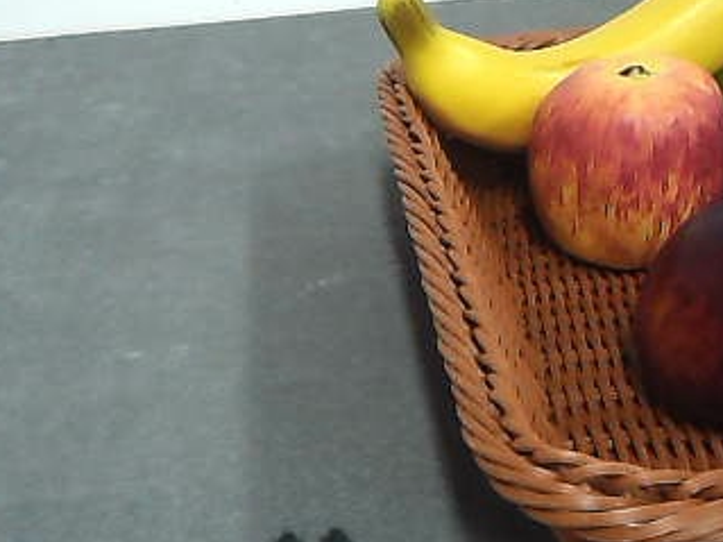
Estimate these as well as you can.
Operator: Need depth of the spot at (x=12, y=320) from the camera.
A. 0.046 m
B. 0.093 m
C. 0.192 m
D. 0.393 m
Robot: D.
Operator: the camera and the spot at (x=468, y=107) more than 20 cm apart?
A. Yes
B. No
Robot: A.
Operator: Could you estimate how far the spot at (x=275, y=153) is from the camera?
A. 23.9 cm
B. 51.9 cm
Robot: B.
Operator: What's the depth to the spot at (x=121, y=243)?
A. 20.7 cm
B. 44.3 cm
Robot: B.
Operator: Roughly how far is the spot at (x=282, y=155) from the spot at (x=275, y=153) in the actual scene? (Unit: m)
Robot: 0.005 m
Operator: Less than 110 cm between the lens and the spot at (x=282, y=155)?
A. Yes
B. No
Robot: A.
